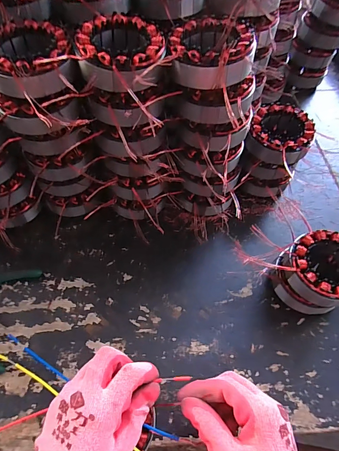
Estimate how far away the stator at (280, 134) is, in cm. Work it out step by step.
Endpoints: (247, 135), (314, 135)
True size ≈ 9.3 cm
Apparent size = 314 − 247 = 67 px
Focal length ≈ 300 px
Depth = focal length × true size / apparent size = 300 × 9.3 / 67 = 41.6 cm
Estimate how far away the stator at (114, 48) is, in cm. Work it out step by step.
Endpoints: (76, 50), (166, 50)
True size ≈ 8.9 cm
Apparent size = 166 − 76 = 90 px
Depth = focal length × true size / apparent size = 300 × 8.9 / 90 = 29.7 cm
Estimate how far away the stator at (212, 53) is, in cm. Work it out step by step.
Endpoints: (167, 45), (256, 45)
True size ≈ 8.9 cm
Apparent size = 256 − 167 = 89 px
Depth = focal length × true size / apparent size = 300 × 8.9 / 89 = 30.0 cm
